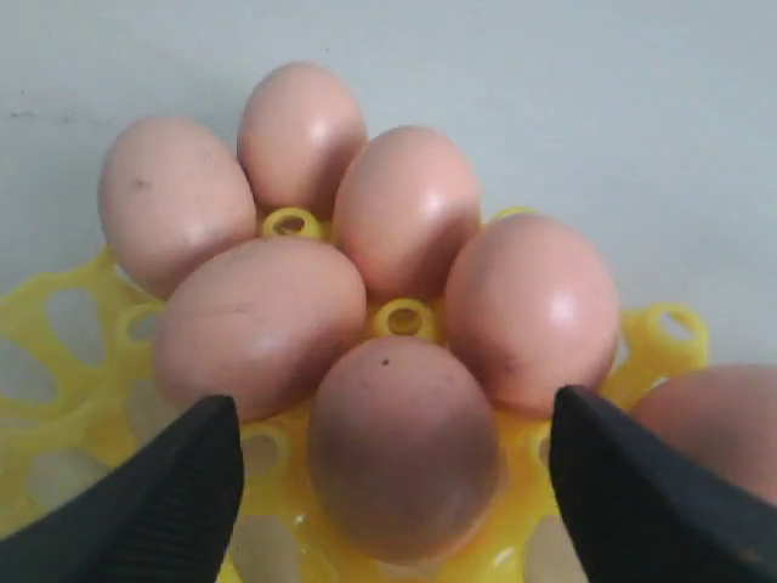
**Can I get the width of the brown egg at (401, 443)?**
About 4.2 centimeters

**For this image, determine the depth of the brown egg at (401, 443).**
About 11.3 centimeters

